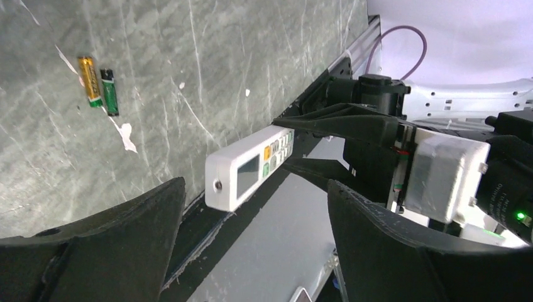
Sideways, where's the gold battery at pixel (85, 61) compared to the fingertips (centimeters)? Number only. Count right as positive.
-14.8
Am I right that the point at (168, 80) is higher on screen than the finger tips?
yes
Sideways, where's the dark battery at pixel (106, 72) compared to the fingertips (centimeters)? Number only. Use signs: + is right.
-13.8
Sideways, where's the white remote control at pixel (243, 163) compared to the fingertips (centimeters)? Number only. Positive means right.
-0.8
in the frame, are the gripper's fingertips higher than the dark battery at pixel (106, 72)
no
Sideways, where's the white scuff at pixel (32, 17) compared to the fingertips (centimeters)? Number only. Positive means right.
-17.2
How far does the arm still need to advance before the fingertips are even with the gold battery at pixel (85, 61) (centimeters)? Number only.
12.1
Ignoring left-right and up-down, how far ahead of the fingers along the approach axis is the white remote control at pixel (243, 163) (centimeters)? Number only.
2.4
